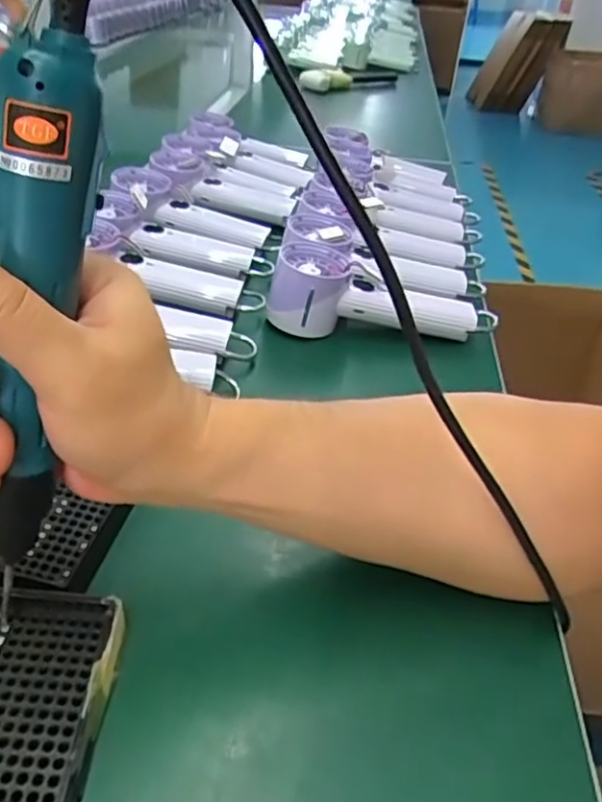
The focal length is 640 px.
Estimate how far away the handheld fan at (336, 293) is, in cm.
55.3
